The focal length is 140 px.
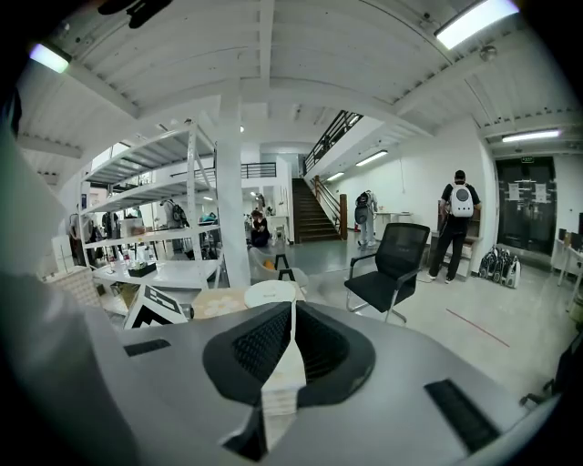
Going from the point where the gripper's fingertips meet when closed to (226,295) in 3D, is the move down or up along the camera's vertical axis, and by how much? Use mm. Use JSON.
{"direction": "down", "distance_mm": 314}

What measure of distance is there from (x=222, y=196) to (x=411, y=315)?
7.975 ft

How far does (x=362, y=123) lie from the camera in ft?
7.335

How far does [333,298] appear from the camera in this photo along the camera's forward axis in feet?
5.014

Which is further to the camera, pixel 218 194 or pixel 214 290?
pixel 218 194

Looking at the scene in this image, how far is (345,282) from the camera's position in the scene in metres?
1.254

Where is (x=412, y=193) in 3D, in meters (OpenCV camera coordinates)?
(2.764, -0.946, 2.537)

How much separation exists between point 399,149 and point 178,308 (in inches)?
172.43

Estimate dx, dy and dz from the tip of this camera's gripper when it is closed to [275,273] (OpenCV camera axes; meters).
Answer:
(-0.142, 0.288, 1.054)

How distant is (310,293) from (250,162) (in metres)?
6.587

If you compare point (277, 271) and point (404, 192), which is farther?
point (404, 192)

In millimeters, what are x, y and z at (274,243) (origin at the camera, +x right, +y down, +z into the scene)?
(-483, 250, 3649)

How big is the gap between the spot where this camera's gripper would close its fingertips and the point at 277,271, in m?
1.098

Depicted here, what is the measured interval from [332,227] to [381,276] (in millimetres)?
2876

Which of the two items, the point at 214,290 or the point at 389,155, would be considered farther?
the point at 389,155

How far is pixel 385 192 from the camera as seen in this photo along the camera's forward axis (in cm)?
335.4

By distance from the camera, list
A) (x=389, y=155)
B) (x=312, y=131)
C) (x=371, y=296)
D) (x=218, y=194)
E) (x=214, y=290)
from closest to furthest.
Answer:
(x=214, y=290) → (x=371, y=296) → (x=218, y=194) → (x=389, y=155) → (x=312, y=131)

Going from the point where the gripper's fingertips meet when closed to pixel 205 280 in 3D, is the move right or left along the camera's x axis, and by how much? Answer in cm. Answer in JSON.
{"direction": "left", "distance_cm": 69.7}

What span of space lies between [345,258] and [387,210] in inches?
86.35

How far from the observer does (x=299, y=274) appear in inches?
56.63

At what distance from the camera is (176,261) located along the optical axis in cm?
138.3

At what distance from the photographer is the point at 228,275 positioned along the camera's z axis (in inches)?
56.16

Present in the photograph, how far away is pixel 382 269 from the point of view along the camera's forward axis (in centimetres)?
124.3

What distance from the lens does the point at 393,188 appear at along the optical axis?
3.080m

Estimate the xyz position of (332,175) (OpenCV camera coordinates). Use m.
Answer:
(1.526, -2.296, 5.014)

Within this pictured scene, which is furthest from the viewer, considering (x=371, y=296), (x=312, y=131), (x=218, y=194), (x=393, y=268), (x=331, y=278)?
(x=312, y=131)

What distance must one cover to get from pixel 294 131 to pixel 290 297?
7744mm
